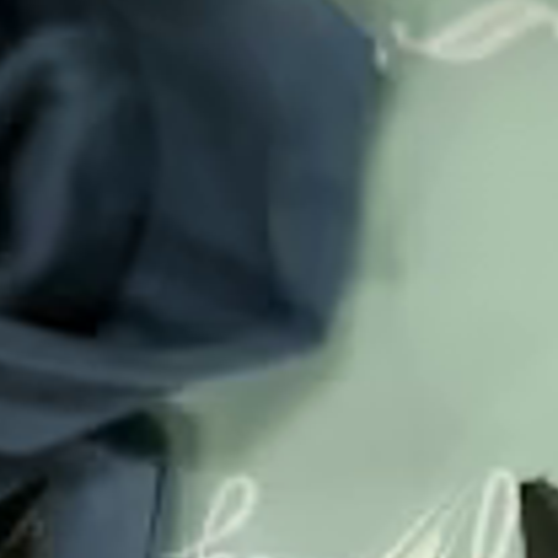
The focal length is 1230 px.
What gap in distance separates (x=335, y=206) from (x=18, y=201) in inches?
3.08

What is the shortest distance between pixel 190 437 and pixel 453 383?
7.5 cm

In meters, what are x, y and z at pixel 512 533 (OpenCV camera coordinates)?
(0.049, 0.054, 0.259)

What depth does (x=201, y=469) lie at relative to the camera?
30.0 centimetres

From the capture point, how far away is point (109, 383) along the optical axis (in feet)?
0.94

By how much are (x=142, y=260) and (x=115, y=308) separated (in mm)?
16

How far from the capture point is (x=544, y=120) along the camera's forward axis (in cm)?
22.4

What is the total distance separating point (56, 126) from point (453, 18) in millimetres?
95

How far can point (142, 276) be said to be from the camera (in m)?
0.29

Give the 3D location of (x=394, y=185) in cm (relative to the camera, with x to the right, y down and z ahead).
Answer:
(2.3, -1.9, 24.5)

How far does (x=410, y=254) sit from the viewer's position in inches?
9.79

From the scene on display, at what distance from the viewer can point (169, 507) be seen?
0.31 metres

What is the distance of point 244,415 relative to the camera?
0.29 meters

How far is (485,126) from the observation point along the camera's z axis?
23.0 centimetres

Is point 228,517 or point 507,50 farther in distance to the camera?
point 228,517

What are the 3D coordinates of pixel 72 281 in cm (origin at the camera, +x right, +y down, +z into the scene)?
(-4.9, 0.1, 28.9)

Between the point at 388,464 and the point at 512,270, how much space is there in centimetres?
5.7

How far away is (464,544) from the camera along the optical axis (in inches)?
10.49

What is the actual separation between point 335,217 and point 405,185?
0.02m
